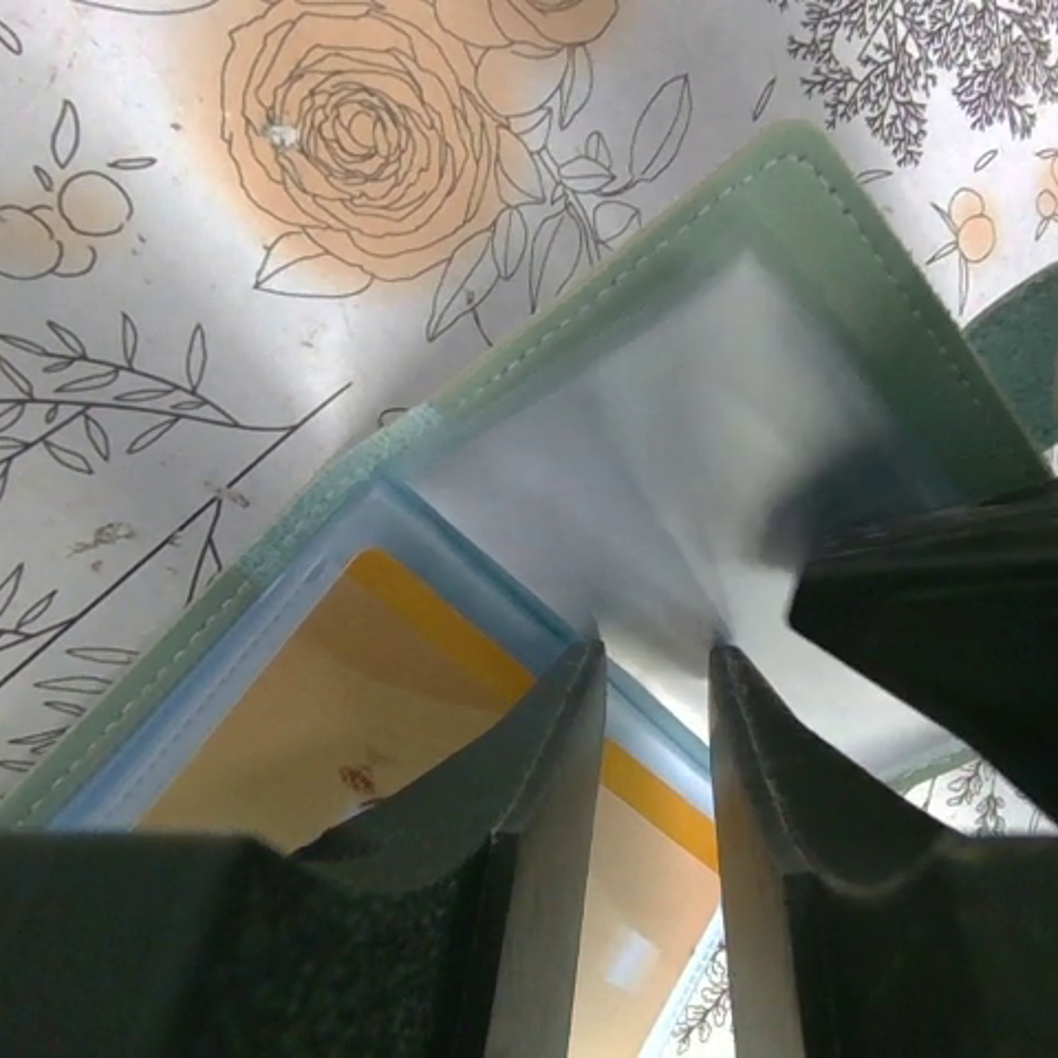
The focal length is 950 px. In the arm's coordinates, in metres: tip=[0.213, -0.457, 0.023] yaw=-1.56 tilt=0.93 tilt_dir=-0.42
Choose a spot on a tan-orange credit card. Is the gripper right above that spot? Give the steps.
Tan-orange credit card: pixel (325, 706)
Spot straight below the gripper: (638, 651)
Error right in the image ≈ -0.049 m
Error up in the image ≈ -0.004 m
Image right, in the arm's axes = (cos(yaw), sin(yaw)) = (cos(-1.56), sin(-1.56)) = (0.011, -1.000)
Image up, in the arm's axes = (-sin(yaw), cos(yaw)) = (1.000, 0.011)
Move = error right × image right + error up × image up = -0.049 × (0.011, -1.000) + (-0.004) × (1.000, 0.011) = (-0.005, 0.049) m
Target = tip + move = (0.213, -0.457) + (-0.005, 0.049) = (0.208, -0.408) m
Distance to move = √((-0.005)² + 0.049²) = 0.049 m
Lined up (within 0.02 m)? 0.049 ≥ 0.02, so no
